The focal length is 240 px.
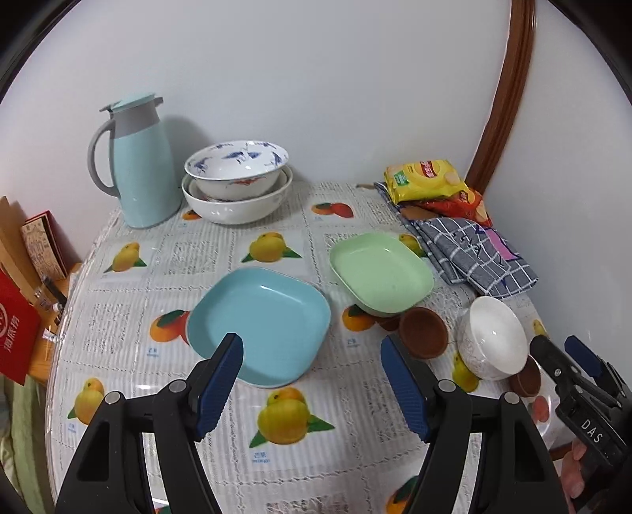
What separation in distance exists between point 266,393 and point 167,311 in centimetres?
16.4

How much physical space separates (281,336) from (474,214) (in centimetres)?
49.9

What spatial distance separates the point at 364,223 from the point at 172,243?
0.342 m

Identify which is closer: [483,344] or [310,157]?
[483,344]

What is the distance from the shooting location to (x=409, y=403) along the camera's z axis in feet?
0.245

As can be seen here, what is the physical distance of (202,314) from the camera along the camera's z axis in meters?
0.253

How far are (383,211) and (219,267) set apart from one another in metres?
0.349

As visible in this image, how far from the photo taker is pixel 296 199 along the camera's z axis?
18.47 inches

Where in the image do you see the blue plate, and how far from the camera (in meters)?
[259, 324], 0.272 meters

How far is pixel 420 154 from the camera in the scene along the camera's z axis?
1.764 ft

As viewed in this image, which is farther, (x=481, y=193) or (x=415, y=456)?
(x=481, y=193)

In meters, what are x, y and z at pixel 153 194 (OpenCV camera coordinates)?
(-0.274, -0.140, 0.341)

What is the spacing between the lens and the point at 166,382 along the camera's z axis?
0.215m

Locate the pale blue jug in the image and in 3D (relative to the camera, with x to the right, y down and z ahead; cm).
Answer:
(140,166), at (-27.7, -17.6, 29.2)

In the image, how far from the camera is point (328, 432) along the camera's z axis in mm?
210

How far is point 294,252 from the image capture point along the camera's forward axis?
0.365 meters

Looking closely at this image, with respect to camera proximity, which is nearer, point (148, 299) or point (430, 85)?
point (148, 299)

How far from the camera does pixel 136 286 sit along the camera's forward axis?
28.6cm

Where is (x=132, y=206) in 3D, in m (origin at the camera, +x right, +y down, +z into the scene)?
(-0.318, -0.121, 0.333)
